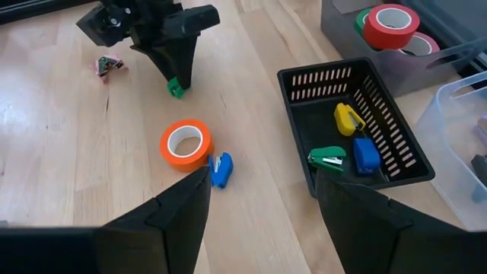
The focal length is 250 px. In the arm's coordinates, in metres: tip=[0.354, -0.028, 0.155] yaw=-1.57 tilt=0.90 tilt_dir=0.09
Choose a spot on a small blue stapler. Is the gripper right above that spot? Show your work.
Small blue stapler: pixel (221, 169)
Spot straight below the gripper: (271, 237)
Offset right in the image ≈ -0.052 m
Offset up in the image ≈ 0.069 m
Image right, in the arm's axes = (cos(yaw), sin(yaw)) = (cos(-1.57), sin(-1.57)) = (0.001, -1.000)
Image up, in the arm's axes = (-sin(yaw), cos(yaw)) = (1.000, 0.001)
Move = offset right × image right + offset up × image up = -0.052 × (0.001, -1.000) + 0.069 × (1.000, 0.001) = (0.069, 0.052) m
Target = tip + move = (0.354, -0.028) + (0.069, 0.052) = (0.423, 0.024) m
Distance to move = √(0.069² + 0.052²) = 0.086 m
Lined up (within 0.02 m)? 0.086 ≥ 0.02, so no
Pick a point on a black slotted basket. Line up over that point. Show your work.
Black slotted basket: pixel (396, 141)
Spot straight below the gripper: (271, 237)
Offset right in the image ≈ 0.133 m
Offset up in the image ≈ 0.086 m
Image right, in the arm's axes = (cos(yaw), sin(yaw)) = (cos(-1.57), sin(-1.57)) = (0.001, -1.000)
Image up, in the arm's axes = (-sin(yaw), cos(yaw)) = (1.000, 0.001)
Move = offset right × image right + offset up × image up = 0.133 × (0.001, -1.000) + 0.086 × (1.000, 0.001) = (0.086, -0.133) m
Target = tip + move = (0.354, -0.028) + (0.086, -0.133) = (0.440, -0.161) m
Distance to move = √(0.086² + (-0.133)²) = 0.158 m
Lined up before moving (within 0.02 m)? 0.158 ≥ 0.02, so no
